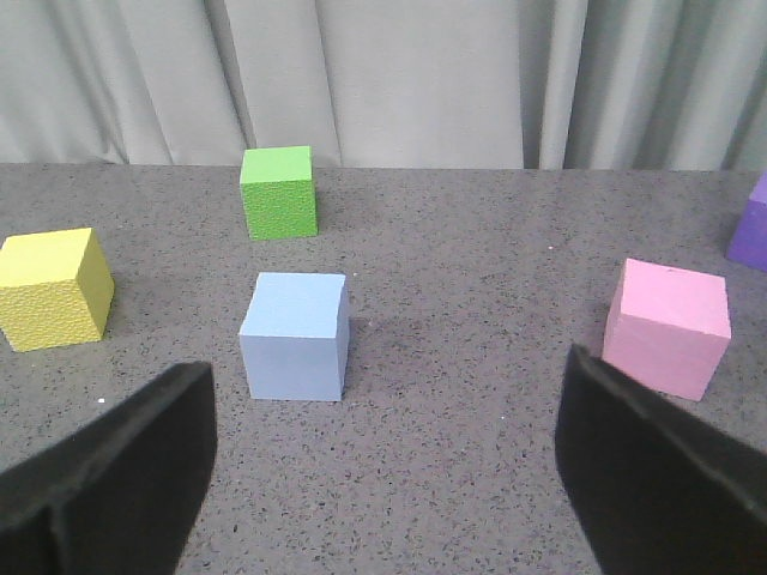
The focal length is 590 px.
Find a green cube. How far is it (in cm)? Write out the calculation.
Position in the image: (278, 193)
Opposite edges: (274, 148), (281, 237)
Span in the image = sqrt((281 - 274)^2 + (237 - 148)^2) = 89 px
True span ≈ 8.3 cm
Distance = focal length * true span / span in the image = 590 * 8.3 / 89 = 55.0 cm
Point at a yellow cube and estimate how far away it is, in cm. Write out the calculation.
Position in the image: (54, 289)
Opposite edges: (49, 231), (62, 347)
Span in the image = sqrt((62 - 49)^2 + (347 - 231)^2) = 117 px
True span ≈ 8.6 cm
Distance = focal length * true span / span in the image = 590 * 8.6 / 117 = 43.4 cm
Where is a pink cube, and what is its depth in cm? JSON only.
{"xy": [668, 327], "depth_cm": 36.0}
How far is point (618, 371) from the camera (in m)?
0.097
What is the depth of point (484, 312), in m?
0.457
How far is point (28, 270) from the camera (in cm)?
40.8
